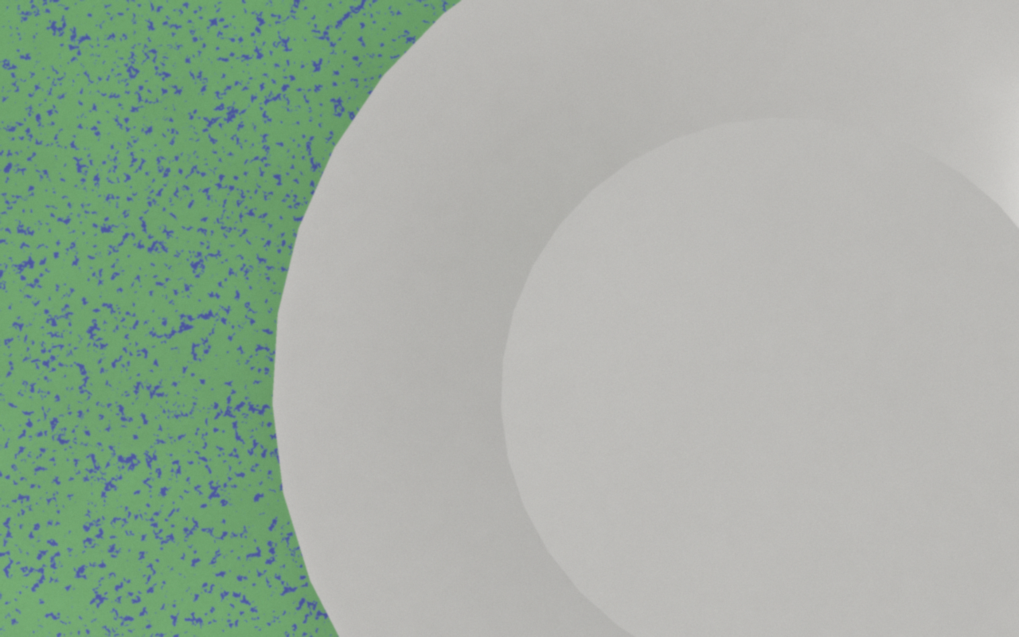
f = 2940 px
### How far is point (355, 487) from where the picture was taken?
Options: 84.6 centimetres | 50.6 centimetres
50.6 centimetres

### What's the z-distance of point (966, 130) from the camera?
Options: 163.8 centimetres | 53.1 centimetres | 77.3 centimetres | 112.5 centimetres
53.1 centimetres

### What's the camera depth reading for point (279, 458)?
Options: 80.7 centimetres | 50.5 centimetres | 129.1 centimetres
50.5 centimetres

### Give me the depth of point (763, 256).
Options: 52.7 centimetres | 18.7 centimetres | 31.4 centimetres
52.7 centimetres

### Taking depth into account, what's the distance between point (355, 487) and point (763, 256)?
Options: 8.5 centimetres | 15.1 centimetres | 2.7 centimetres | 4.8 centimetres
8.5 centimetres

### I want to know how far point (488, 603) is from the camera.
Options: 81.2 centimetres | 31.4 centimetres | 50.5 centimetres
50.5 centimetres

